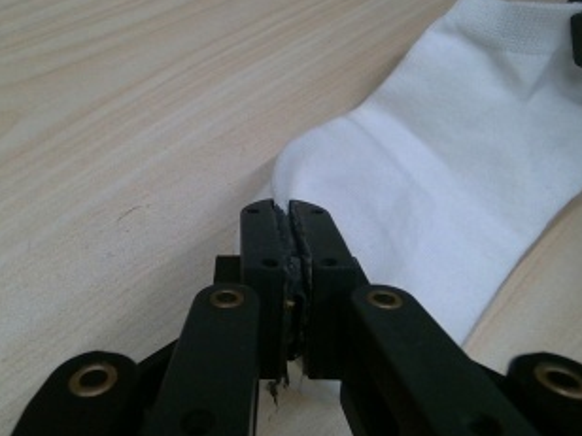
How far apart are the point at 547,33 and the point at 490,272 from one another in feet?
0.275

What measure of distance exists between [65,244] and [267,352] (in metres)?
0.080

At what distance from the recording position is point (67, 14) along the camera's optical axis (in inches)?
6.60

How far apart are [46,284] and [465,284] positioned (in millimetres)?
128

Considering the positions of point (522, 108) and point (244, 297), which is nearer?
point (244, 297)

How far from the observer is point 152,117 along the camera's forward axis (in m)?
0.152

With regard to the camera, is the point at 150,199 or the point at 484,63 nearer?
the point at 150,199

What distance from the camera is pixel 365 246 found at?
0.122 m

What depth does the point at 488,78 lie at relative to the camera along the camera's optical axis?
158mm

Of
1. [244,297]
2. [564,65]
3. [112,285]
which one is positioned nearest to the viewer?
[244,297]

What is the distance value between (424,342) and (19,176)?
0.436ft

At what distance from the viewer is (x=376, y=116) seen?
0.163 metres

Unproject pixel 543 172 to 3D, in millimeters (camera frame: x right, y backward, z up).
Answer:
(95, -166, 17)

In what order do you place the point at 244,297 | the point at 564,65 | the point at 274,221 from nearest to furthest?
the point at 244,297
the point at 274,221
the point at 564,65

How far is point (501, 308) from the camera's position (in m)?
0.144

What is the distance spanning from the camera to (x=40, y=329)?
10.9 centimetres

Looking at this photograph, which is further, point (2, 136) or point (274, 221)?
point (2, 136)

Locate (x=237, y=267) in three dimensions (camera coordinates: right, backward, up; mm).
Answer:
(-12, -88, -11)

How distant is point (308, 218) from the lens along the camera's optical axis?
0.320 feet

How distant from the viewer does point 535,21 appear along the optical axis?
14.5 cm

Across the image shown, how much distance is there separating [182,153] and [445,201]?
9.6 cm

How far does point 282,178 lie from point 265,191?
2.1cm

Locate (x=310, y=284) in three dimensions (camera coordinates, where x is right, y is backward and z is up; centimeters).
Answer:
(0.4, -7.9, -1.3)
